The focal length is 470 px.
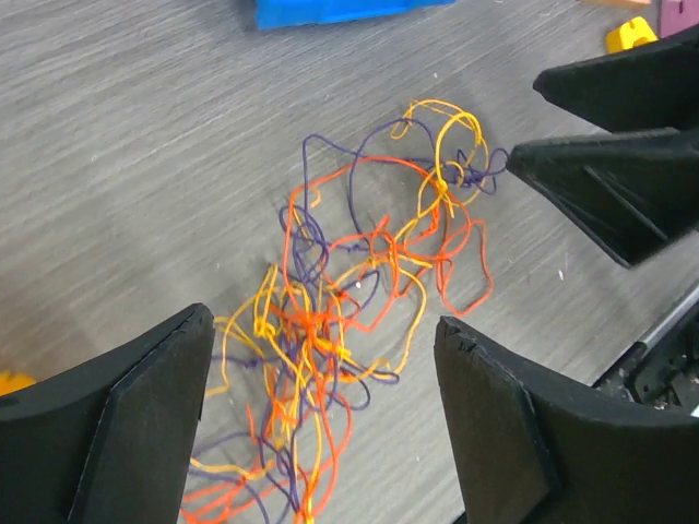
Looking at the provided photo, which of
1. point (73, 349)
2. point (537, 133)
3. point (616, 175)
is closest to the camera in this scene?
point (616, 175)

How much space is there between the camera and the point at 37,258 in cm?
25.8

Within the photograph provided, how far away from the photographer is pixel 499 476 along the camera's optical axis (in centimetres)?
9.4

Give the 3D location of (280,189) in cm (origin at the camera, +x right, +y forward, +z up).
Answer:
(-4.7, 31.5, 4.8)

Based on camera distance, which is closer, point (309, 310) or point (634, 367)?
point (309, 310)

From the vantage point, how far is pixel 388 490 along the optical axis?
333 millimetres

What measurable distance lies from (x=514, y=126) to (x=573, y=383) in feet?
1.140

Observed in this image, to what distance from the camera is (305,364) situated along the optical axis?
0.314 meters

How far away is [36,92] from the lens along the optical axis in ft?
0.860

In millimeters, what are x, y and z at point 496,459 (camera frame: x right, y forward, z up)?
(29, 95, -40)

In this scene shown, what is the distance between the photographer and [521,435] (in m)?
0.083

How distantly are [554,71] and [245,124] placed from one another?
0.194m

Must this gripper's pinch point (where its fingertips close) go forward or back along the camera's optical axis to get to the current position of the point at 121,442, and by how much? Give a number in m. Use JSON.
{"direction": "back", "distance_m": 0.066}

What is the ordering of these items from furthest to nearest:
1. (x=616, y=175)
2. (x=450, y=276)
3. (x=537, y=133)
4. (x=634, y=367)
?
(x=634, y=367)
(x=537, y=133)
(x=450, y=276)
(x=616, y=175)

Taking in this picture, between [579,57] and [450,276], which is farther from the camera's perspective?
[579,57]

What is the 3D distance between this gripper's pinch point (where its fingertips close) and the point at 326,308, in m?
0.174

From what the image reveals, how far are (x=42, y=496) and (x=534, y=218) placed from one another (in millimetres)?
394

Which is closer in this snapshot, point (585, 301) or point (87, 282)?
point (87, 282)

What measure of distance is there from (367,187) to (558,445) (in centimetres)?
28.2

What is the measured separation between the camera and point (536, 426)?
0.253ft

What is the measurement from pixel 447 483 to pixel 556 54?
0.368 m

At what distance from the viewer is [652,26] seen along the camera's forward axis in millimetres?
466

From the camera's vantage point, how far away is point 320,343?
0.319 metres

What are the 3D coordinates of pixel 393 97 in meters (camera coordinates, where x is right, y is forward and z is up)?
(0.032, 0.352, 0.122)

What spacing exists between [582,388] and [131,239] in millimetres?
261

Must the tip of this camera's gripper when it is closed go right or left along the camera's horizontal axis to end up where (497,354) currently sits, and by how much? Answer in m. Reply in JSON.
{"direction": "right", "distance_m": 0.041}

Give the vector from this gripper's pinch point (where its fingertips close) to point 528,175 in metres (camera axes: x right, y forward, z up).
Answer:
(0.097, 0.088, 0.062)
